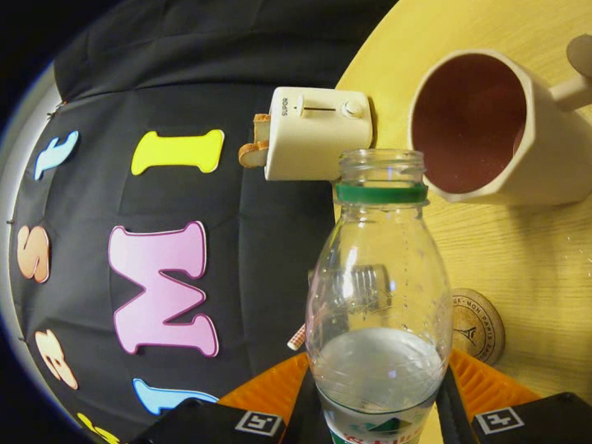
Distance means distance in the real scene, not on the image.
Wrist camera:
- Distance of the spot at (166, 212) relative to the spot at (457, 231)?
- 26.9 inches
- From this vantage point, how far off is the spot at (166, 212)?
- 26.7 inches
- What is the true 3D distance from the spot at (421, 408) to the spot at (546, 163)?
- 5.1 inches
- Kindly provide the distance between the spot at (454, 380) and the spot at (407, 254).
- 2.8 inches
